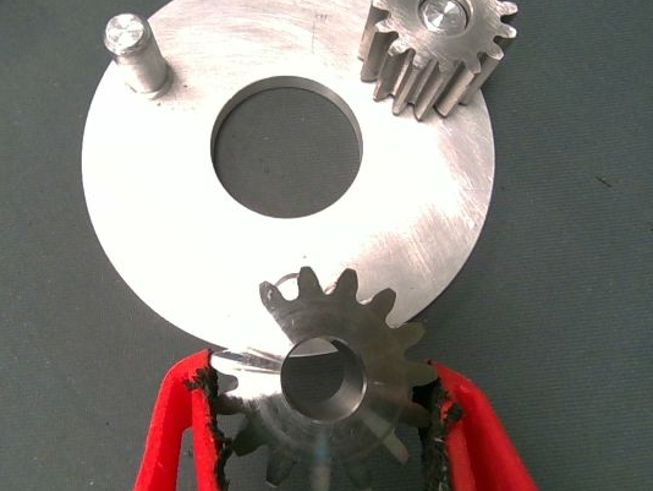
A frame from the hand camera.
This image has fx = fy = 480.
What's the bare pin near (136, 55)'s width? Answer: 13 millimetres.
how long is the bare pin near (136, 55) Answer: 27 millimetres.
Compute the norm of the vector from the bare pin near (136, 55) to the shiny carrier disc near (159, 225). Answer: 50 millimetres.
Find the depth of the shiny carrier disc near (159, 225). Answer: 151 millimetres.
